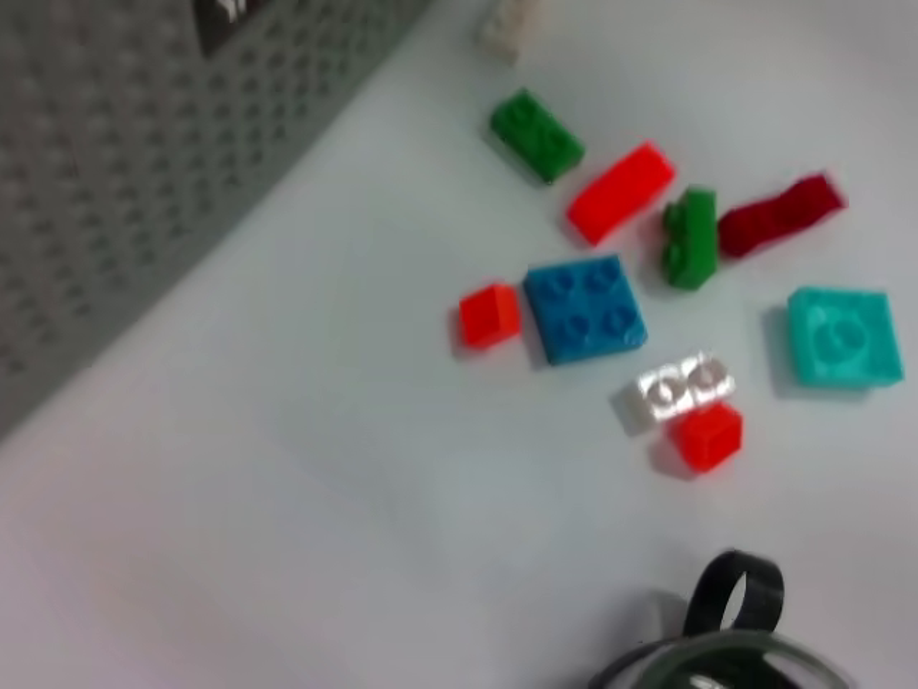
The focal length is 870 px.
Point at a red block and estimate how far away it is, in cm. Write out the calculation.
Pixel: (639, 178)
Edges: (576, 226), (665, 158)
Size in pixels = sqrt((665 - 576)**2 + (226 - 158)**2) = 112 px
Physical size ~ 3.6 cm
Depth = focal length * physical size / size in pixels = 870 * 3.6 / 112 = 28.0 cm
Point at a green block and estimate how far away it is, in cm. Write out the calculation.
Pixel: (524, 125)
Edges: (503, 104), (569, 169)
Size in pixels = sqrt((569 - 503)**2 + (169 - 104)**2) = 93 px
Physical size ~ 3.2 cm
Depth = focal length * physical size / size in pixels = 870 * 3.2 / 93 = 29.9 cm
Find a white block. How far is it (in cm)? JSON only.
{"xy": [505, 32], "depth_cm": 30.8}
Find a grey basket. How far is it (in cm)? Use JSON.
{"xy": [148, 125], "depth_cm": 18.3}
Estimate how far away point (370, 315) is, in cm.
27.0
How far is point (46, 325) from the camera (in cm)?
20.2
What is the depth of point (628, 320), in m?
0.273
